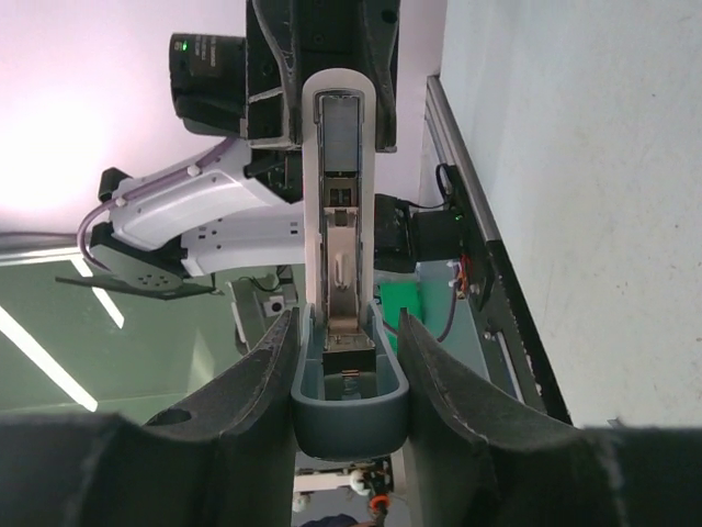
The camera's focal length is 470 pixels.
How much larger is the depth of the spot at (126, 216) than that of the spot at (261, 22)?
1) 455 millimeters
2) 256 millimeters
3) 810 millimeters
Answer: 2)
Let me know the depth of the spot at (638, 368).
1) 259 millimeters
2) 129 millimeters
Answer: 1)
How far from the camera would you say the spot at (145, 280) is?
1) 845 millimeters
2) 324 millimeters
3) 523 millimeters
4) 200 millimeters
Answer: 3)
